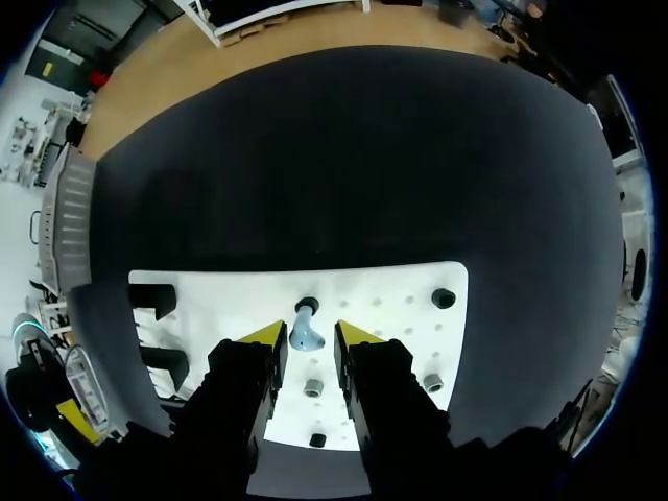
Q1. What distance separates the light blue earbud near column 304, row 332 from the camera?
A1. 9.7 cm.

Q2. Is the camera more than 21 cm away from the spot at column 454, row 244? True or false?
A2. False.

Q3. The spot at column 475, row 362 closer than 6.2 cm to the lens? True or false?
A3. False.

